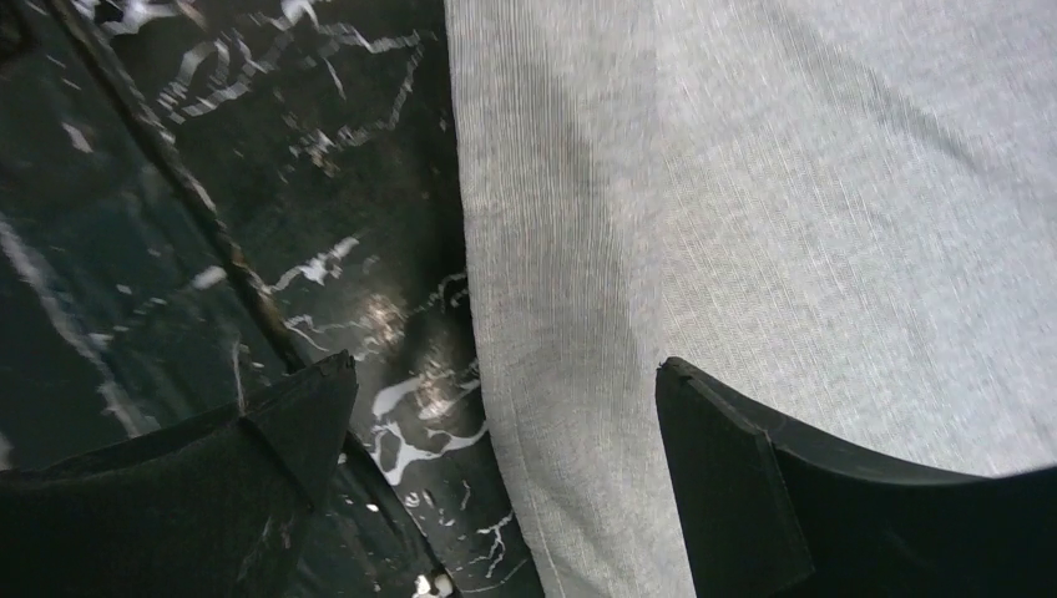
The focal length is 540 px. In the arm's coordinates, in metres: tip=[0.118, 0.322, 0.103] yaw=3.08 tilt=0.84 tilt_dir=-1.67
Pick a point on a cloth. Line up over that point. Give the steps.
Cloth: pixel (758, 168)
Going straight down, the gripper lands at: (499, 338)
Offset right in the image ≈ 0.115 m
Offset up in the image ≈ 0.075 m
Image right, in the arm's axes = (cos(yaw), sin(yaw)) = (cos(3.08), sin(3.08)) = (-0.998, 0.062)
Image up, in the arm's axes = (-sin(yaw), cos(yaw)) = (-0.062, -0.998)
Move = offset right × image right + offset up × image up = 0.115 × (-0.998, 0.062) + 0.075 × (-0.062, -0.998) = (-0.119, -0.068) m
Goal = tip + move = (0.118, 0.322) + (-0.119, -0.068) = (-0.001, 0.254) m
Distance to move = √((-0.119)² + (-0.068)²) = 0.137 m
Lined up before the move (within 0.02 m)? 0.137 ≥ 0.02, so no
